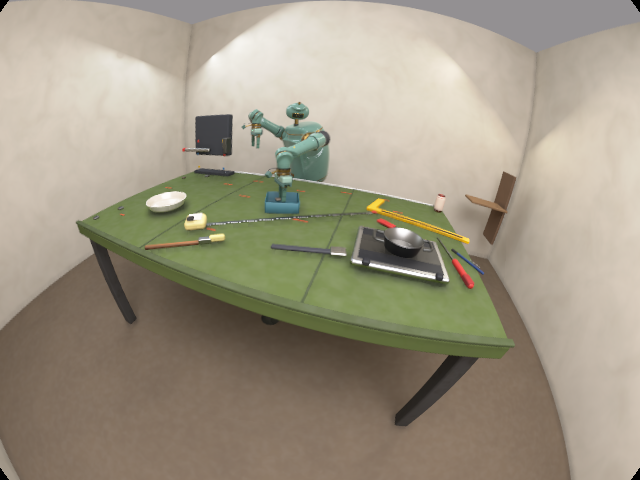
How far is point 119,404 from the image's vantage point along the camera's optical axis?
68.6cm

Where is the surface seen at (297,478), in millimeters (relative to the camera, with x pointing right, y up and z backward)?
(-93, -987, -620)

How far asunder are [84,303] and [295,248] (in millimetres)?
1858

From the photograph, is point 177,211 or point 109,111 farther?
point 109,111

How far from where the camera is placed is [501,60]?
140.6 cm

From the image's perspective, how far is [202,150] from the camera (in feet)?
4.881

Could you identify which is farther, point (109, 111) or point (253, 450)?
point (109, 111)

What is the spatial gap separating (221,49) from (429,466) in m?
4.003

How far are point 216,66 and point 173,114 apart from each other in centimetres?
82.5

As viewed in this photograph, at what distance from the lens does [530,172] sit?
166.9 cm

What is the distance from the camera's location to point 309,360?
3.938 ft

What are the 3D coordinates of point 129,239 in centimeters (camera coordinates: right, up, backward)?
(-76.4, 0.2, -73.5)

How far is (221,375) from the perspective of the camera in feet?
3.379

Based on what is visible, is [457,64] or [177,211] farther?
[457,64]

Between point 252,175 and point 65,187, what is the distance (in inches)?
74.21

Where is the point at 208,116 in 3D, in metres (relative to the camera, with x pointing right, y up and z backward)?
(-0.788, 0.873, -1.389)

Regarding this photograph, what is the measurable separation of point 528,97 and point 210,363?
3.585m

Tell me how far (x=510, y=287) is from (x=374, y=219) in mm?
1896

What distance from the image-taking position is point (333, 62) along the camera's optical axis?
6.311ft

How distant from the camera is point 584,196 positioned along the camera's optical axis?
92.1 centimetres

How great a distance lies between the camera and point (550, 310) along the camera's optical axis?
115.9cm

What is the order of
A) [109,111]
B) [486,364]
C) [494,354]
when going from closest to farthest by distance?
[494,354], [486,364], [109,111]

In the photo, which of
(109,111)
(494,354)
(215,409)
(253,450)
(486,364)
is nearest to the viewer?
(494,354)
